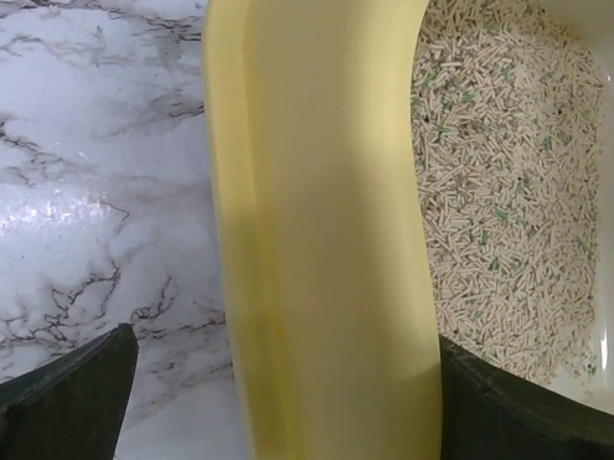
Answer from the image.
In the photo, the beige pellet litter at (x=507, y=86) appears, relative to the litter box at (x=309, y=51), more to the right.
Pushing the litter box at (x=309, y=51) to the beige pellet litter at (x=507, y=86) moves it, in depth from the camera, farther
